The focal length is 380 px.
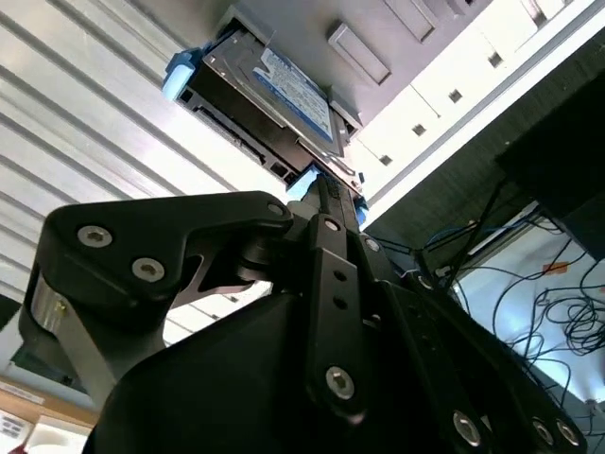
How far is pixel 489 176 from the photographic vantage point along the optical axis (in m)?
1.249

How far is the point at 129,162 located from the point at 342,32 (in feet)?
0.729

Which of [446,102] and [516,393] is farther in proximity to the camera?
[446,102]

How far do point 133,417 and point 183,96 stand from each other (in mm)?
146

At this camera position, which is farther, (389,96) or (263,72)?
(389,96)

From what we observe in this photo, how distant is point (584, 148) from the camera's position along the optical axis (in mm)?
982

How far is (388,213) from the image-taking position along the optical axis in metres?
1.326

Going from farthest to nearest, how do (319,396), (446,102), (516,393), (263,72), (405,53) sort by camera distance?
(446,102)
(405,53)
(263,72)
(516,393)
(319,396)

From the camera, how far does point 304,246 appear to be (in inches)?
4.37

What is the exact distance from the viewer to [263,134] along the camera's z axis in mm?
177

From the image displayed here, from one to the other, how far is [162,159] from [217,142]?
0.057m

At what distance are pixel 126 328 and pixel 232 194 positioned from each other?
5.0 centimetres

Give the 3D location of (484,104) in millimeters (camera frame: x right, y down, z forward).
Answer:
(159, -104, 322)

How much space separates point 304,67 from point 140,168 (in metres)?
0.180

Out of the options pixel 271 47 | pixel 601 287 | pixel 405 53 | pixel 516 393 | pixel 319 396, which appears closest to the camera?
pixel 319 396

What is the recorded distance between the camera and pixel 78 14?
28.3cm

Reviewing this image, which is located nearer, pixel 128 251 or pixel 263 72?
pixel 128 251

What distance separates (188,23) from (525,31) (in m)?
0.262

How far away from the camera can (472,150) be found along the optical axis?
120.1 cm

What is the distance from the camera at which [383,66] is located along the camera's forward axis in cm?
29.0

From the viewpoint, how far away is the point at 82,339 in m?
0.071

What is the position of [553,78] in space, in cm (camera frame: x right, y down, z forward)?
(73.6, -42.9, 108.0)

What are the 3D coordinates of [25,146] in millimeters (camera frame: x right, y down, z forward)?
(-253, -72, 339)
